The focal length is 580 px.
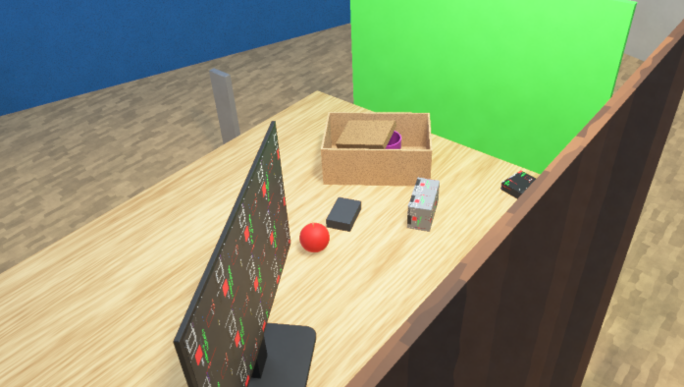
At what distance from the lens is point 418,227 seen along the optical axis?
57.78 inches

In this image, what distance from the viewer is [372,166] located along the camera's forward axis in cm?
158.8

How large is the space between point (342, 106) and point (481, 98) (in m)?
0.465

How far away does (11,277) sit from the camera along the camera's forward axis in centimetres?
140.3

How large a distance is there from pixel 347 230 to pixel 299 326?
0.322 m

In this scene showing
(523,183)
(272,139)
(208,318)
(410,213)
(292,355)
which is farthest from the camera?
(523,183)

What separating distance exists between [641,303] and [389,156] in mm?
1455

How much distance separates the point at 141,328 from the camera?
1.264 meters

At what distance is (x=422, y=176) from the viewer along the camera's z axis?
1594 millimetres

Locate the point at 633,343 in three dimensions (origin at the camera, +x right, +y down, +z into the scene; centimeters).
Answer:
(110.8, 56.8, 221.0)

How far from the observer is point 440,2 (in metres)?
1.817

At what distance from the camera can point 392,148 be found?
1617 mm

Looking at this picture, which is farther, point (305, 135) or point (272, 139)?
point (305, 135)

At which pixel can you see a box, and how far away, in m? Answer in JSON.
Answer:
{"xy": [423, 204], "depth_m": 1.438}

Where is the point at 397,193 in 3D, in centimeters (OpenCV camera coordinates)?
(15.4, 0.1, 159.4)

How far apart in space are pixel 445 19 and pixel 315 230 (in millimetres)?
879

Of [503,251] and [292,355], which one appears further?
[292,355]

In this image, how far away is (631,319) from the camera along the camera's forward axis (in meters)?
2.297
